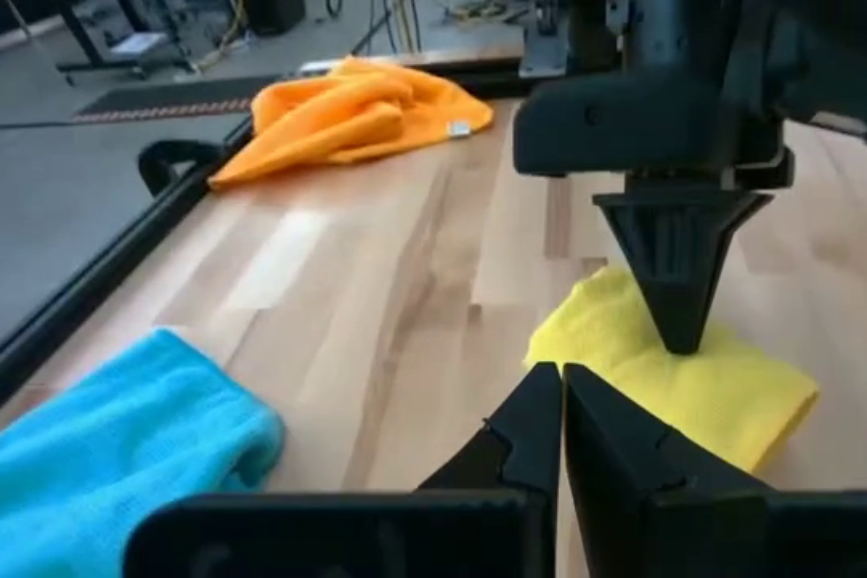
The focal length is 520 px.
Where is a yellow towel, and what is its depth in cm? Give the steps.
Pixel: (726, 394)
Opposite edges: (558, 308), (796, 425)
Apparent size = √((796 - 558)² + (425 - 308)²) = 265 px
Actual size ≈ 11.5 cm
Depth = focal length · actual size / apparent size = 520 · 11.5 / 265 = 22.6 cm
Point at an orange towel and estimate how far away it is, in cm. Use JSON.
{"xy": [376, 109], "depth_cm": 49.7}
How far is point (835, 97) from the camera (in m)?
0.16
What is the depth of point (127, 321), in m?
0.36
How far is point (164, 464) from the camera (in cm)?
23.3
